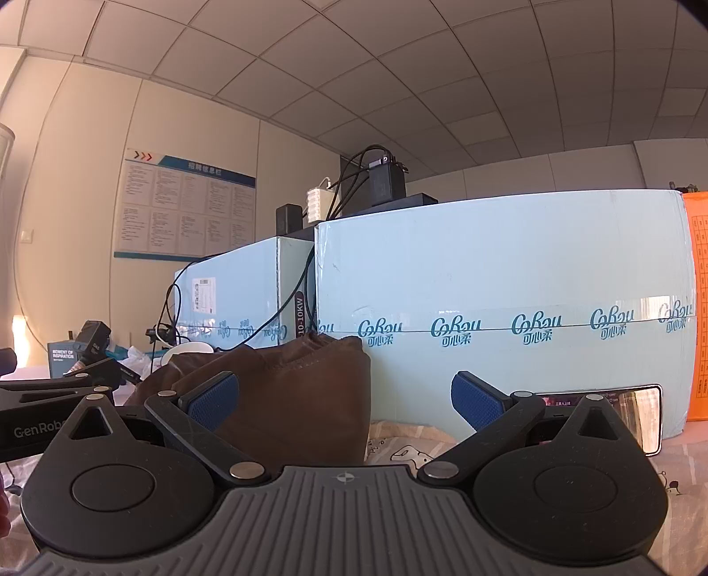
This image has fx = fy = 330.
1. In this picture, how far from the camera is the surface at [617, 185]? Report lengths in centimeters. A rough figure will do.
I'd estimate 267 cm.
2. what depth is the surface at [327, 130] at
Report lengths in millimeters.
That's 3033 mm.
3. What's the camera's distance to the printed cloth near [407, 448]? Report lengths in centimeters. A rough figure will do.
Somewhere near 30 cm.
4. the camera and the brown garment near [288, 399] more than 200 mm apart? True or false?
True
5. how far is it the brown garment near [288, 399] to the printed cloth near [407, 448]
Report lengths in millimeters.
They're about 128 mm apart.
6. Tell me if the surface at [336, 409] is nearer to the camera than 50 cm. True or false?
True
